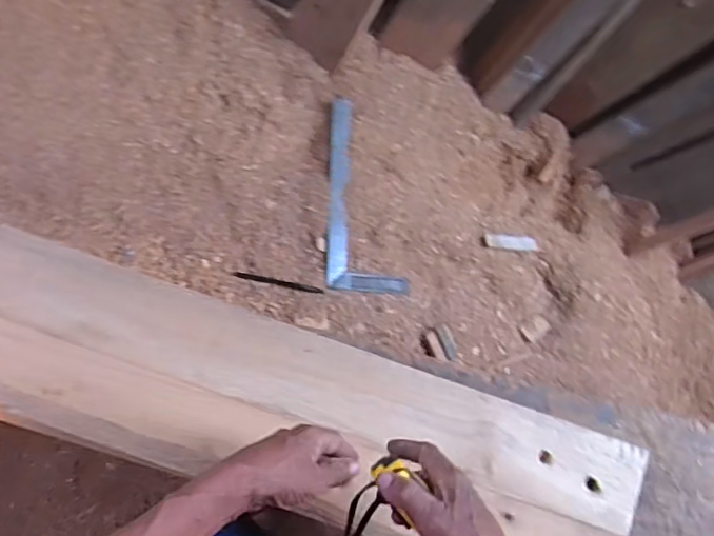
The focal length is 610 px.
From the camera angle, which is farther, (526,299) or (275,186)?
(526,299)

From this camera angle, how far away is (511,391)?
0.776m

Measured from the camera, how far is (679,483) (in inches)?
30.18

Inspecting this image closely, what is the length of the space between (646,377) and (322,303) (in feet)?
2.237

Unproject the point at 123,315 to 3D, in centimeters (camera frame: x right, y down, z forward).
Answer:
(-26.1, 5.4, 66.8)

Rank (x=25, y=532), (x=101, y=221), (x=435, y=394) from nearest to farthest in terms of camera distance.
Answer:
(x=435, y=394) → (x=101, y=221) → (x=25, y=532)

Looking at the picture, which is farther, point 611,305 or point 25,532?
point 25,532

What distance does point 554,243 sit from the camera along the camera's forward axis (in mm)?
1088

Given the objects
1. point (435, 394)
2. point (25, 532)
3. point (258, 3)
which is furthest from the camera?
point (25, 532)

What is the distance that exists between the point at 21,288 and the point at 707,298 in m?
1.162

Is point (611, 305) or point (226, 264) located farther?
point (611, 305)

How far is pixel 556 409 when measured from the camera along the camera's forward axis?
0.763m

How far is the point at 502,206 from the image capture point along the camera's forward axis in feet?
3.569

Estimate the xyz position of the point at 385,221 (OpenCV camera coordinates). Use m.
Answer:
(0.043, -0.069, 0.978)

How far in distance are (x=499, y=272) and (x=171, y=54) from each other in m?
0.636

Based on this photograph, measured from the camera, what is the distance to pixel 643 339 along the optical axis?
3.845 ft

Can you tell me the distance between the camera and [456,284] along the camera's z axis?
39.74 inches

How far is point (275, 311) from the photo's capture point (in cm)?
91.9

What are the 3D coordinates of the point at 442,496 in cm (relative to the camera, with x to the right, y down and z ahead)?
(7.5, 20.1, 52.2)

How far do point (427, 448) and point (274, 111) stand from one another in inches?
24.46

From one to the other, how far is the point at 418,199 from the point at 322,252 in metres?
0.177

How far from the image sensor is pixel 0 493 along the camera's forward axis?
48.30 inches

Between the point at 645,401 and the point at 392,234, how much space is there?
592 millimetres
